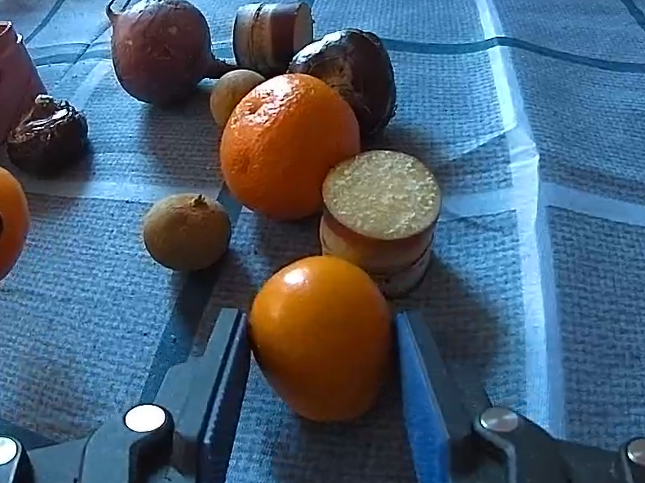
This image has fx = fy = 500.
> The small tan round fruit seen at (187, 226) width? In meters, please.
0.027
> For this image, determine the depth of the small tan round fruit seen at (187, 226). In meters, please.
0.146
